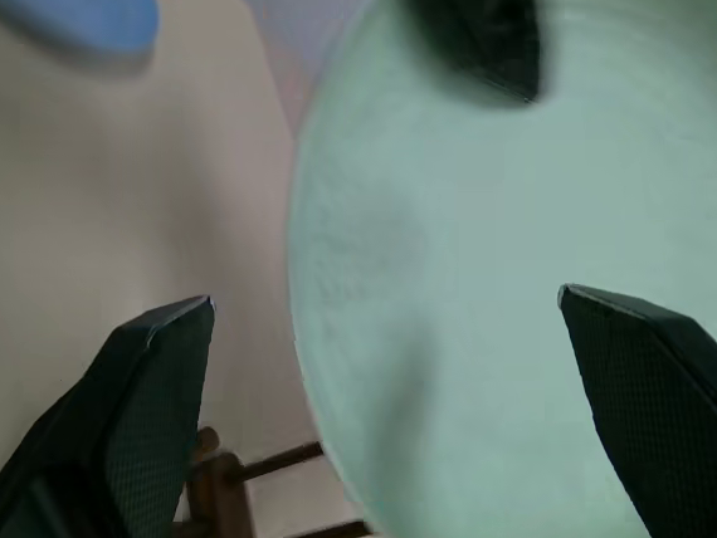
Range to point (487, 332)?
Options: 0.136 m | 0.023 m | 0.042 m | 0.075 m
0.136 m
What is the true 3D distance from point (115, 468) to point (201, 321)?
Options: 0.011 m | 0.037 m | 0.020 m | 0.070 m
0.037 m
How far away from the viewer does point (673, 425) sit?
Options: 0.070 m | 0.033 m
0.070 m
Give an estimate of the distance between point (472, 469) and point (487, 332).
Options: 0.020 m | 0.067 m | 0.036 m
0.036 m
